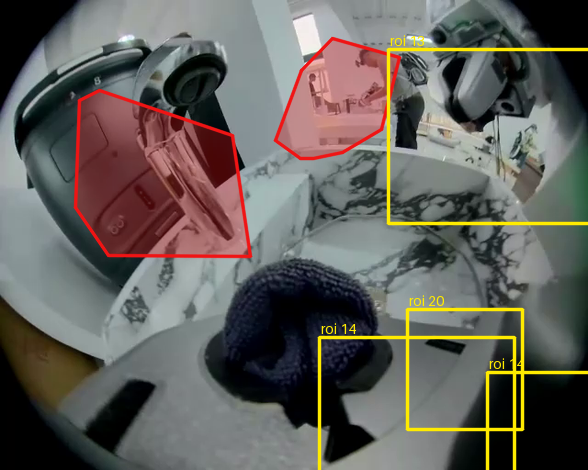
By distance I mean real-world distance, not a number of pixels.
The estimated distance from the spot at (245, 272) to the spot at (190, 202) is 9.9 cm.
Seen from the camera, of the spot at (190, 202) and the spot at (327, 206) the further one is the spot at (327, 206).
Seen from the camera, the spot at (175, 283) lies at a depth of 14.1 cm.
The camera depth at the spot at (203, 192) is 12.8 cm.
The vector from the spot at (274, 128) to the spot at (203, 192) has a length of 33.8 cm.
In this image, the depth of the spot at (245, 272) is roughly 16.0 cm.
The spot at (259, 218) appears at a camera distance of 19.1 cm.
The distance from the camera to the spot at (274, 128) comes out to 34.2 cm.
